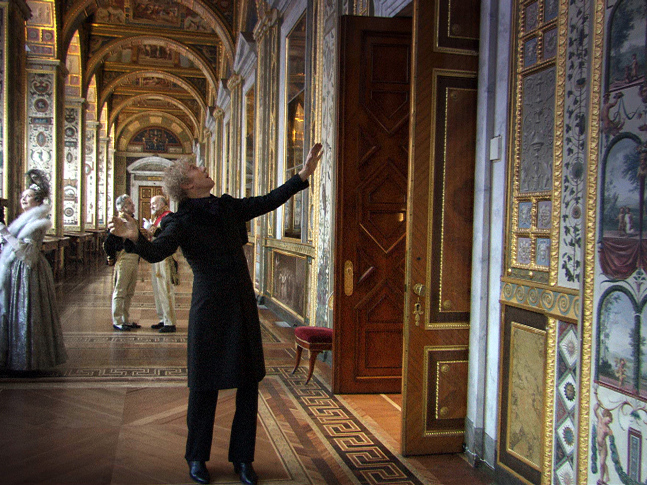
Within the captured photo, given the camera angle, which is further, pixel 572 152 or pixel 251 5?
pixel 251 5

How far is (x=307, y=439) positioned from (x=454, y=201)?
1.79m

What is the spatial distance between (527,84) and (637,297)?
130cm

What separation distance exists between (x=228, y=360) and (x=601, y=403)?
1.66 meters

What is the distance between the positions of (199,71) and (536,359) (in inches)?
829

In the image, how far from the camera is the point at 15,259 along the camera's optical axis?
4.82 meters

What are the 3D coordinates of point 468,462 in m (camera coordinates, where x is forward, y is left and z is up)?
(3.42, -0.86, -1.31)

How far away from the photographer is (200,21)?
17.4 m

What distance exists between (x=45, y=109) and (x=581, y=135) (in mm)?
11749

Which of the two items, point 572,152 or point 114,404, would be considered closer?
point 572,152

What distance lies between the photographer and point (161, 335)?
7.08 meters

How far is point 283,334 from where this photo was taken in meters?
7.43

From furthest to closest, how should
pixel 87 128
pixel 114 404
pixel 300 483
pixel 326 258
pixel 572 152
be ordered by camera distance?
pixel 87 128 → pixel 326 258 → pixel 114 404 → pixel 300 483 → pixel 572 152

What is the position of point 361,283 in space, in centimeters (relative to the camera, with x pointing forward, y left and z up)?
(466, -31, -33)

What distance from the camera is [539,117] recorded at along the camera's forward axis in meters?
2.82

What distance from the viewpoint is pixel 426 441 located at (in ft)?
11.5

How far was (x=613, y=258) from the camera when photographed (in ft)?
7.23

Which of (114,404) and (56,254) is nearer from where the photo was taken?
(114,404)

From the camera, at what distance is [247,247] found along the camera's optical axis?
1311 cm

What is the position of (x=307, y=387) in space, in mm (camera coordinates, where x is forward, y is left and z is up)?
(4979, 138, -1259)

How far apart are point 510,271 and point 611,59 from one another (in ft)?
3.90

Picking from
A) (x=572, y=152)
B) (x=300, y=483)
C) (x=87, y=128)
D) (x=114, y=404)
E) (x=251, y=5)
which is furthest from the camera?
(x=87, y=128)

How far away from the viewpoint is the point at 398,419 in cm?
423
